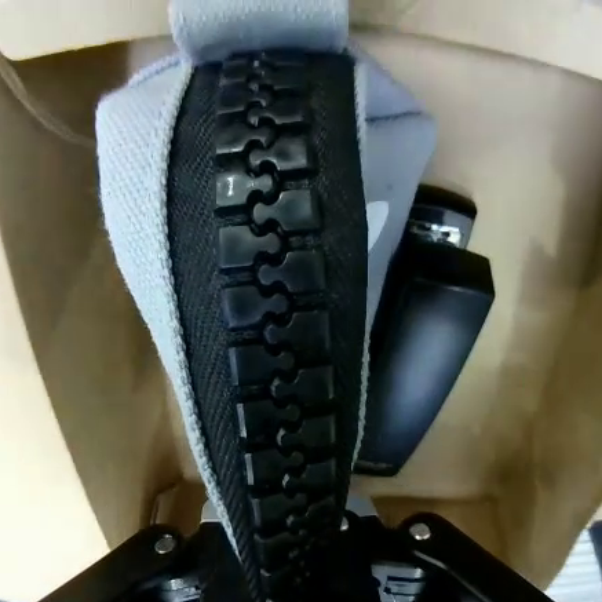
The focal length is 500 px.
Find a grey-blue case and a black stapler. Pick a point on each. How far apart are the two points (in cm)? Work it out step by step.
Grey-blue case: pixel (267, 346), depth ≈ 6.8 cm
Black stapler: pixel (422, 361), depth ≈ 15.5 cm
Offset across the image ≈ 5.1 cm
Depth offset = 15.5 − 6.8 = 8.7 cm
Total distance = √(offset across the image² + depth offset²) = √(5.1² + 8.7²) = 10.1 cm
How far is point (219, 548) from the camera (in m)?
0.096
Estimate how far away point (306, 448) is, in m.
0.071
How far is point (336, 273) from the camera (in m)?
0.068
